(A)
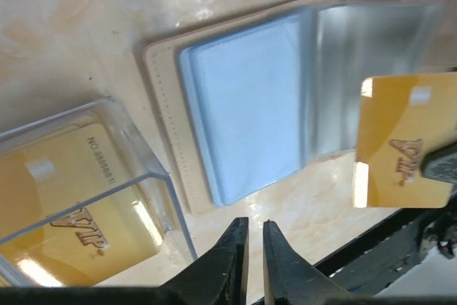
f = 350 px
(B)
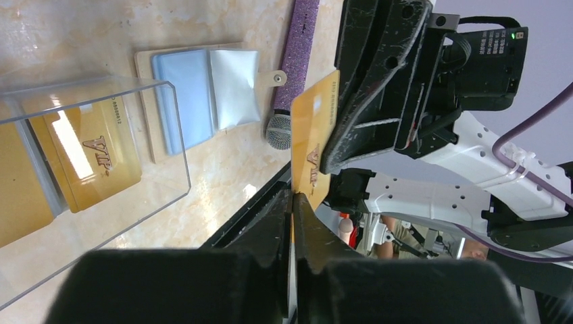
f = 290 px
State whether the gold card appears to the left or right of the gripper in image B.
Left
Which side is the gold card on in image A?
Right
